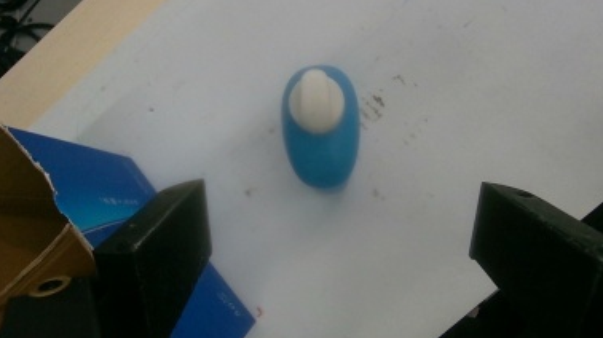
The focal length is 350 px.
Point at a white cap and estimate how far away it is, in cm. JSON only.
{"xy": [316, 96], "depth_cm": 19.7}
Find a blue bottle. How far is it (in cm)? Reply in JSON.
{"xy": [321, 120], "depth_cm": 20.1}
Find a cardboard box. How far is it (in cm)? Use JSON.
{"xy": [56, 192], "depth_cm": 25.1}
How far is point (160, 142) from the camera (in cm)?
41.0
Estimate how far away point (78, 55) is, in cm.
44.8
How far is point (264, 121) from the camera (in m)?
0.398
